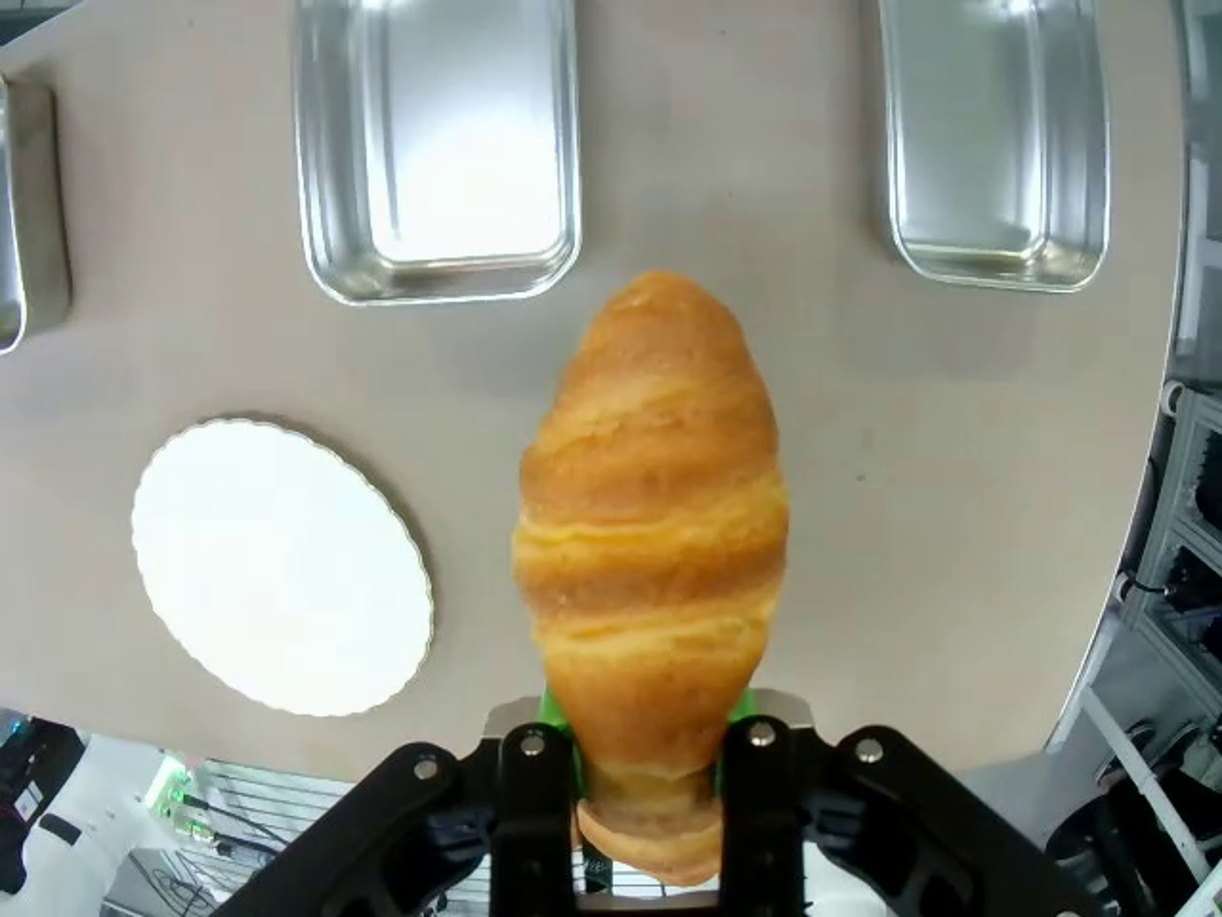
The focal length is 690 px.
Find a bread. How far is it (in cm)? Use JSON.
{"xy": [652, 533], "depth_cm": 11.5}
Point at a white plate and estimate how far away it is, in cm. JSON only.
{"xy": [281, 568], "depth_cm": 40.8}
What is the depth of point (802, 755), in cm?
10.9
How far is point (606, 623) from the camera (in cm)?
11.6
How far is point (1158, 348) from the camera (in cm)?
33.9
